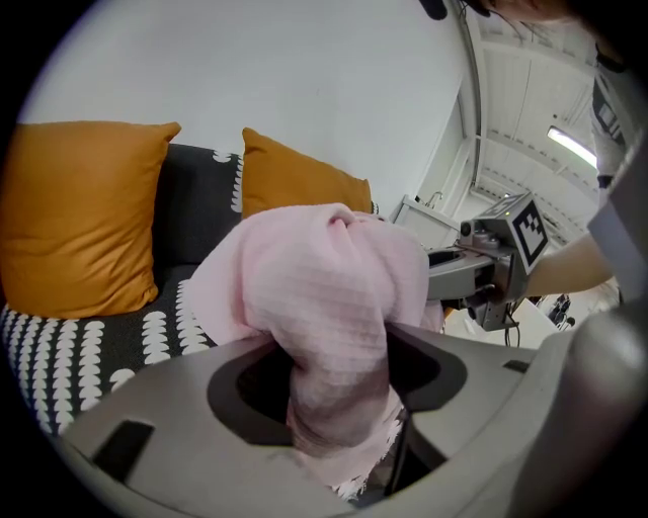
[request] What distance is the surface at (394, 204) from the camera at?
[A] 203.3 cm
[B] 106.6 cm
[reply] B
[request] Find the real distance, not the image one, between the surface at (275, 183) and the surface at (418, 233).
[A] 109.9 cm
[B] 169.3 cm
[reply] A
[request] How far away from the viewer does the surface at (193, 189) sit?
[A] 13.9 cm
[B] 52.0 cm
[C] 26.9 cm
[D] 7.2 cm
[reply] C
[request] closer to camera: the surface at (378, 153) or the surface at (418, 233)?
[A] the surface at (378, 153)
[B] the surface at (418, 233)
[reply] A
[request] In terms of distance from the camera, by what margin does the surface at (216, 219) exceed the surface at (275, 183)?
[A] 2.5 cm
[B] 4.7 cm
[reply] B
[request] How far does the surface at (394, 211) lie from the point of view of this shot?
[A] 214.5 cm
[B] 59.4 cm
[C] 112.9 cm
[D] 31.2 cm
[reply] C
